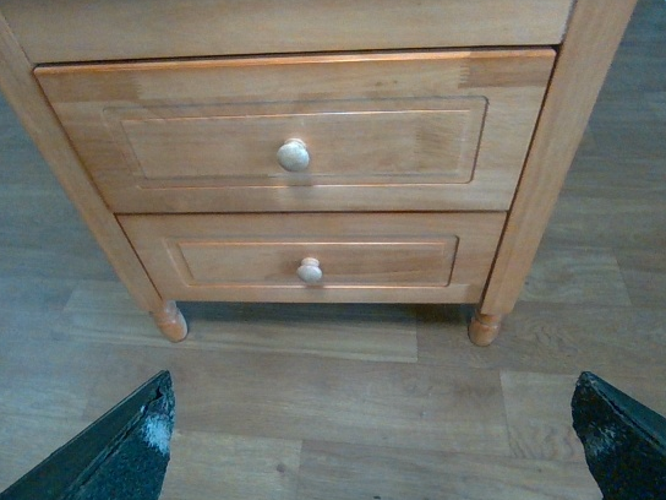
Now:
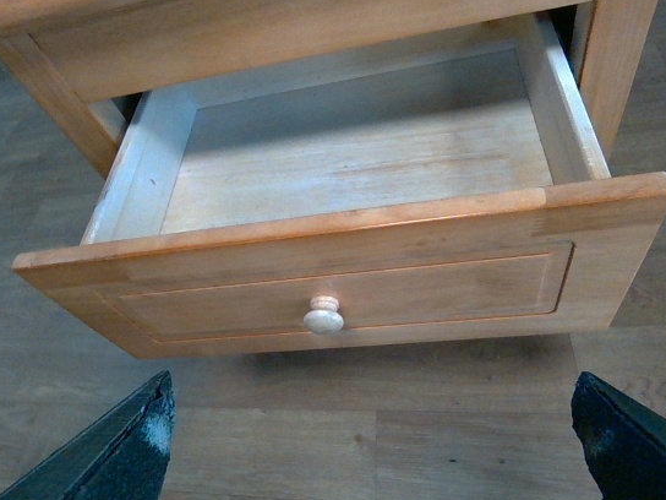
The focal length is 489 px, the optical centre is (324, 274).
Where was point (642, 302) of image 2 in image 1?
[568, 351]
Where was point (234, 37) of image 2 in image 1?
[208, 16]
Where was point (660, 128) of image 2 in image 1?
[590, 194]
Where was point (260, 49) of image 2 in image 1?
[234, 34]
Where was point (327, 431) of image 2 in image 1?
[248, 459]
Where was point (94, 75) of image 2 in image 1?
[47, 31]
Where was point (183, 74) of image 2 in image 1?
[147, 47]
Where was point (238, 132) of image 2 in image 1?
hidden
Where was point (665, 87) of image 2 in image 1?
[595, 160]
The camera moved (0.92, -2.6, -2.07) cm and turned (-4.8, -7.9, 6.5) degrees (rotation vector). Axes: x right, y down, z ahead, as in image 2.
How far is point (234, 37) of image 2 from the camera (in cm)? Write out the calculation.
Match in image 1: (208, 16)
Lens distortion: small
Without the rotation = (208, 16) rotated by (4.8, 7.9, -6.5) degrees = (242, -19)
Parallax in y = -19 - 37 = -56 px
Pixels from centre = -19 - 274 = -293 px
Depth = (focal length × move down - pixels from centre × move ahead) / parallax = (489 × (-2.6) - (-293) × (-2.07)) / (-56) = (-1271.4 - 606.51) / (-56) = -1877.91 / (-56) = 33.5 cm
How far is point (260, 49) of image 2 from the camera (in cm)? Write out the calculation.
Match in image 1: (234, 34)
Lens distortion: small
Without the rotation = (234, 34) rotated by (4.8, 7.9, -6.5) degrees = (270, -5)
Parallax in y = -5 - 49 = -54 px
Pixels from centre = -5 - 274 = -279 px
Depth = (focal length × move down - pixels from centre × move ahead) / parallax = (489 × (-2.6) - (-279) × (-2.07)) / (-54) = (-1271.4 - 577.53) / (-54) = -1848.93 / (-54) = 34.2 cm
